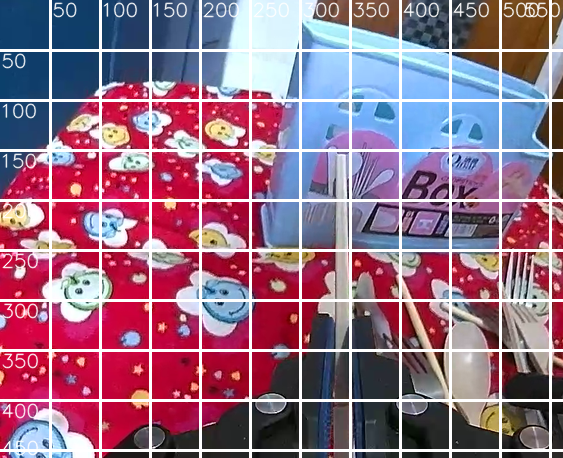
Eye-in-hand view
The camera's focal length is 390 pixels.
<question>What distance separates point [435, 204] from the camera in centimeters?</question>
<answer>23.8 centimeters.</answer>
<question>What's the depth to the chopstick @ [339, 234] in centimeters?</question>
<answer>15.9 centimeters.</answer>
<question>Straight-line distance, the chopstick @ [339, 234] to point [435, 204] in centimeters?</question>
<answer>11.0 centimeters.</answer>
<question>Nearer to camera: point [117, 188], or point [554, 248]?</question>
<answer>Point [117, 188].</answer>
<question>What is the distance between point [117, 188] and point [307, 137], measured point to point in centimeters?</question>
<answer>14.9 centimeters.</answer>
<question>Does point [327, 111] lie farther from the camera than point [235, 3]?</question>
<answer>Nope.</answer>
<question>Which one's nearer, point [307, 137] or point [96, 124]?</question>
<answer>Point [307, 137].</answer>
